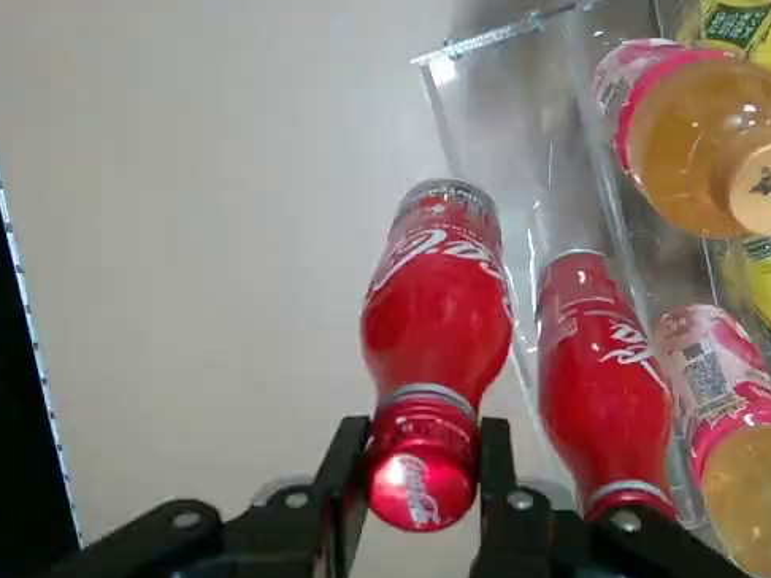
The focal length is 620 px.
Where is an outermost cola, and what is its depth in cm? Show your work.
Pixel: (430, 321)
Edges: (364, 356), (506, 356)
Apparent size = 506 - 364 = 142 px
True size ≈ 4.3 cm
Depth = focal length × true size / apparent size = 620 × 4.3 / 142 = 18.8 cm
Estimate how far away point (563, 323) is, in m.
0.274
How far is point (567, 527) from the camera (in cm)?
10.8
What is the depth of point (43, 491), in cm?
64.6
